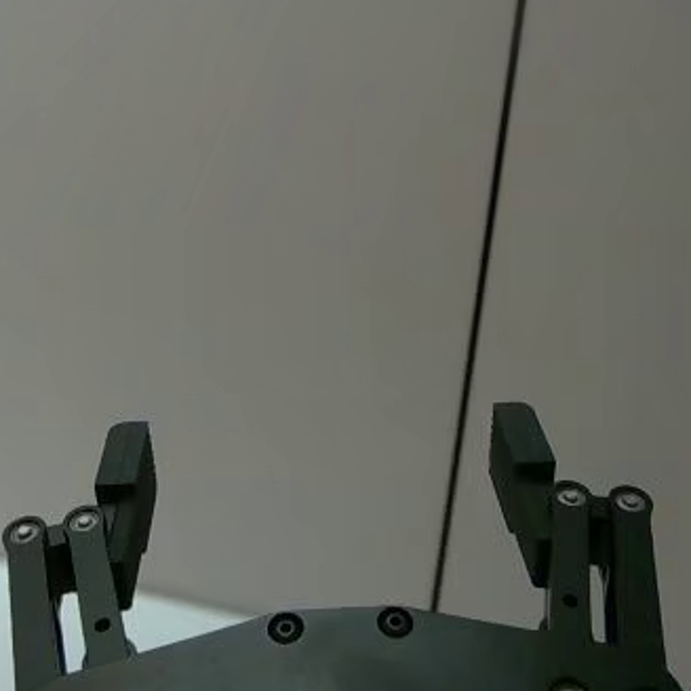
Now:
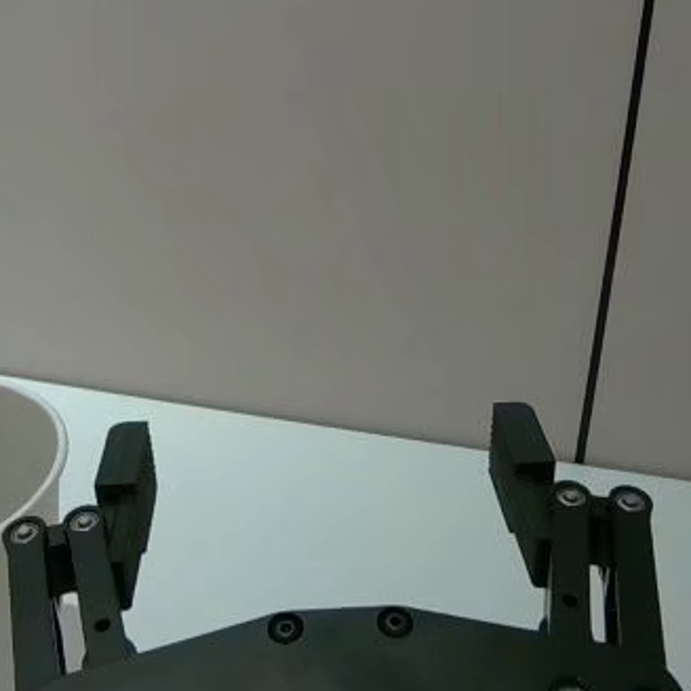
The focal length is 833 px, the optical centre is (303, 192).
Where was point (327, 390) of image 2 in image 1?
[194, 567]
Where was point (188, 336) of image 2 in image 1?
[67, 503]
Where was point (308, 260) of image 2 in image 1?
[183, 440]
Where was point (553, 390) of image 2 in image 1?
[403, 583]
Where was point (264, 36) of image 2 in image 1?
[155, 236]
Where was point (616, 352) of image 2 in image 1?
[460, 551]
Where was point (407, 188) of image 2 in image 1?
[276, 382]
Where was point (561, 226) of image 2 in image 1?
[412, 429]
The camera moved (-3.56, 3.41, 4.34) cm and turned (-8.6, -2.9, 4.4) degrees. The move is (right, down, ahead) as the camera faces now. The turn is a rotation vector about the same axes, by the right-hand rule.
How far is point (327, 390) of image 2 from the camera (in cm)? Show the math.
Same point in image 1: (194, 567)
Lens distortion: small
With the camera's turn undone = (194, 567) rotated by (8.6, 2.9, -4.4) degrees = (264, 429)
Shift in x = 264 − 327 = -63 px
Pixels from centre = 264 − 303 = -39 px
Depth = (focal length × move right − pixels from centre × move ahead) ÷ shift = (833 × (-3.56) − (-39) × 4.34) ÷ (-63) = (-2965.48 − (-169.26)) ÷ (-63) = -2796.22 ÷ (-63) = 44.4 cm
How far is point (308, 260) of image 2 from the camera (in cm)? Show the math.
Same point in image 1: (183, 440)
Lens distortion: small
With the camera's turn undone = (183, 440) rotated by (8.6, 2.9, -4.4) degrees = (243, 314)
Shift in x = 243 − 308 = -65 px
Pixels from centre = 243 − 303 = -60 px
Depth = (focal length × move right − pixels from centre × move ahead) ÷ shift = (833 × (-3.56) − (-60) × 4.34) ÷ (-65) = (-2965.48 − (-260.4)) ÷ (-65) = -2705.08 ÷ (-65) = 41.6 cm
